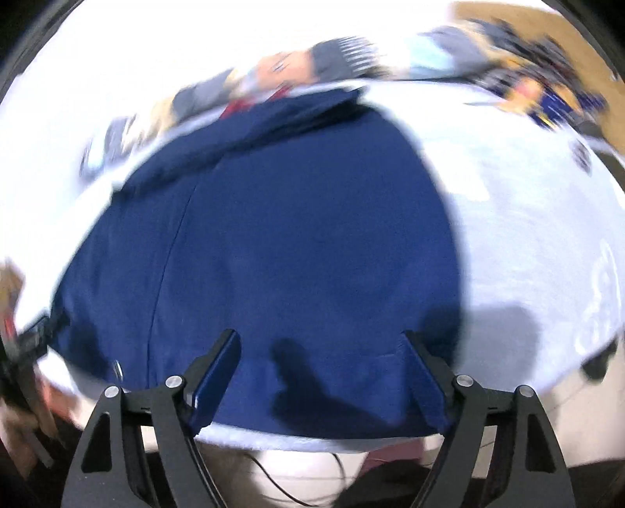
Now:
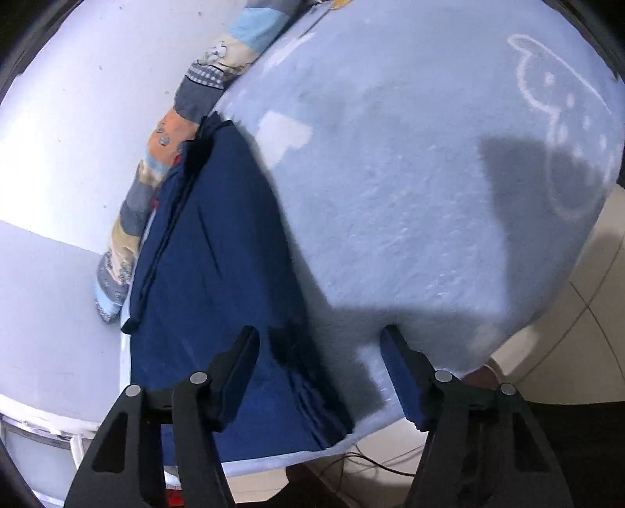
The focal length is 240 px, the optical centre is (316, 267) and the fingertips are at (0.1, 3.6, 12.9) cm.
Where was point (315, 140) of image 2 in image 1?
[490, 205]
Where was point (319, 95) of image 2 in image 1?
[496, 176]
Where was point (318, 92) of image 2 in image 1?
[496, 173]
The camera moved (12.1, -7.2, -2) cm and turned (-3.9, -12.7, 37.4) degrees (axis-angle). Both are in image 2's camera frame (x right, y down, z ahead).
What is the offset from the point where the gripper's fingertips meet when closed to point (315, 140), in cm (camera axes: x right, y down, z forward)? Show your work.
In image 1: (490, 205)
Lens distortion: too large to triangulate
Depth ≈ 14.7 cm
Right of the camera ≈ -0.1 cm
Down from the camera ≈ -8.6 cm
Offset = (right, down, depth) - fingertips = (-0.1, -8.6, 14.7) - (0.1, 3.6, 12.9) = (-0.2, -12.2, 1.8) cm
Between the fingers? no
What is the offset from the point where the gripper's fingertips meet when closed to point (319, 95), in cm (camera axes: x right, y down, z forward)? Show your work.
In image 1: (496, 176)
Lens distortion: too large to triangulate
Depth ≈ 16.1 cm
Right of the camera ≈ 0.2 cm
Down from the camera ≈ -14.2 cm
Offset = (right, down, depth) - fingertips = (0.2, -14.2, 16.1) - (0.1, 3.6, 12.9) = (0.1, -17.8, 3.2) cm
Between the fingers? no
